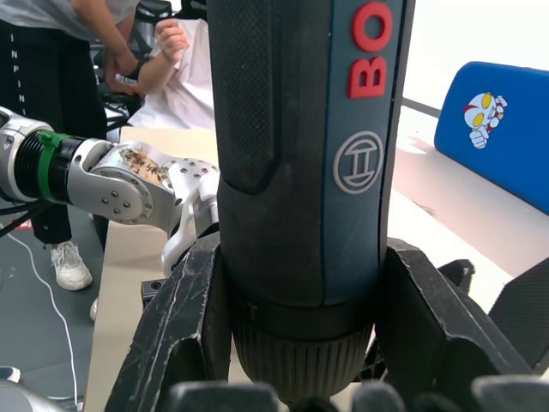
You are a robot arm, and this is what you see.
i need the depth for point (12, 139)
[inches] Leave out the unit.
10.3
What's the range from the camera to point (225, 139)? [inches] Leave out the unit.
2.5
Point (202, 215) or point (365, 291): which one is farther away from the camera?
point (202, 215)
